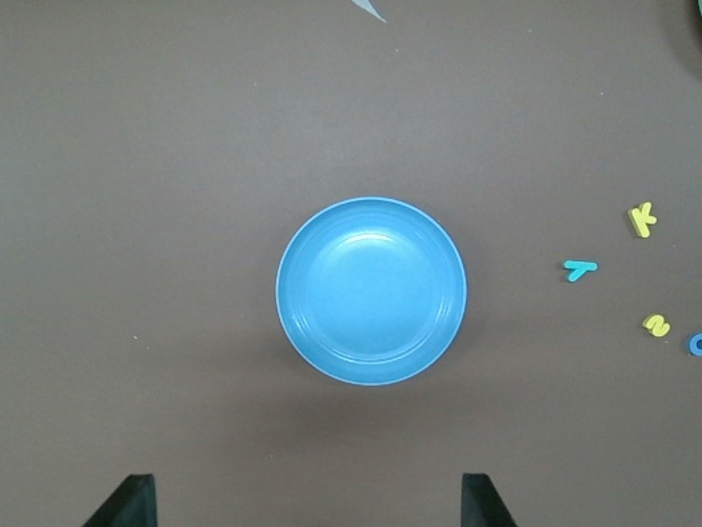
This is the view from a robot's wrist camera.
**Check whether the distance from the camera to the spot at (585, 24) exceeds 0.7 meters. Answer in JSON.**
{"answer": false}

**How far does the camera sit from the spot at (563, 170), in metres? A rough figure will do. Answer in JSON.**
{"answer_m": 0.55}

**Depth estimate for the spot at (685, 282), please. (Unit: metres) A rough figure will do. Answer in JSON.**
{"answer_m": 0.56}

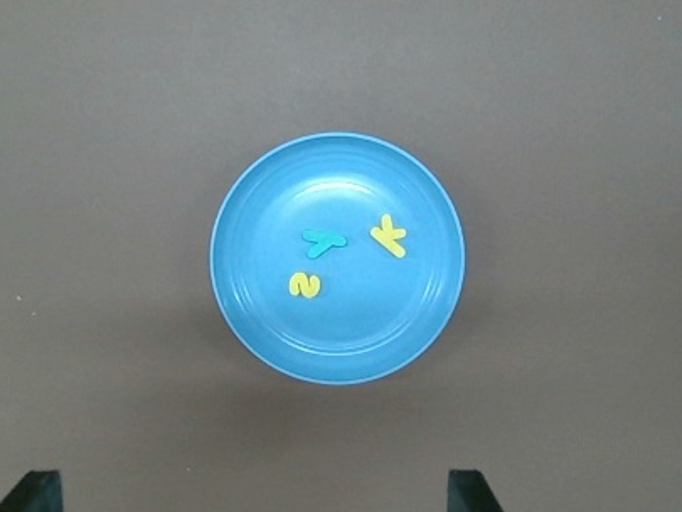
**Check whether the distance from the camera to the spot at (223, 337) exceeds 0.3 meters. Answer in JSON.**
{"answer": true}

**How far does the camera sit from the spot at (29, 465), in metres? A rough figure will do. Answer in JSON.**
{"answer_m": 0.54}

**Depth estimate for the spot at (19, 285), please. (Unit: metres) A rough figure will do. Answer in JSON.**
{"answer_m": 0.53}

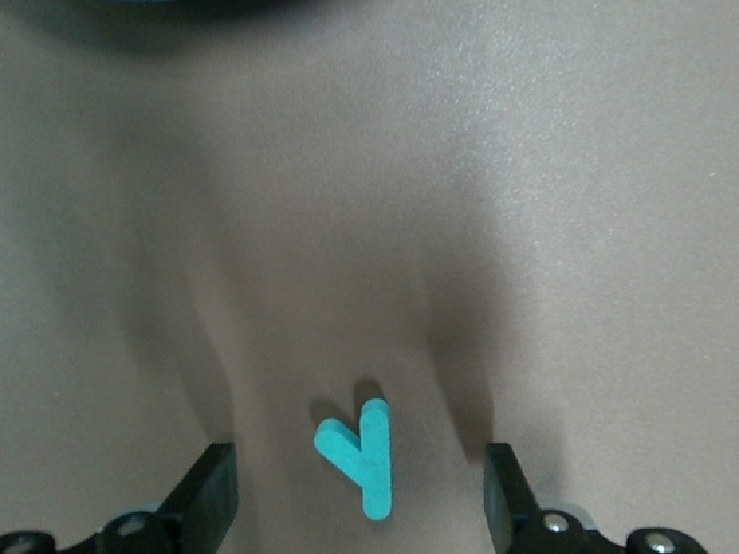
**Check whether the distance from the camera to the spot at (71, 297) exceeds 0.08 meters. Answer in JSON.**
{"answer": true}

**How far does the camera sit from the spot at (78, 337), in metres? A rough figure will do. Answer in JSON.**
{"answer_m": 0.16}

**Depth estimate for the spot at (699, 289), please. (Unit: metres) A rough figure will do. Answer in JSON.**
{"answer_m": 0.14}

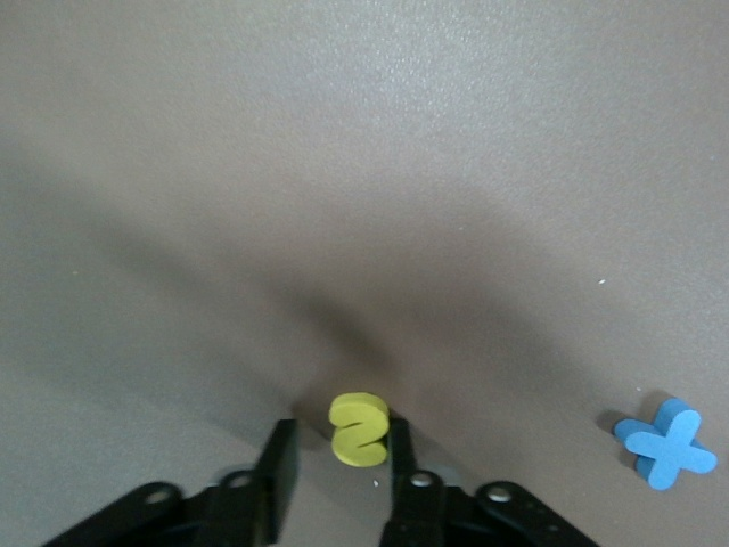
**Check whether the distance from the camera to the spot at (112, 337) exceeds 0.2 meters. Answer in JSON.**
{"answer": false}

**How far does the camera sit from the spot at (506, 235), in metres? A rough figure will do. Answer in JSON.**
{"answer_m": 0.14}

**Depth estimate for the spot at (424, 332), please. (Unit: metres) A rough figure will do. Answer in JSON.**
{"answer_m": 0.15}

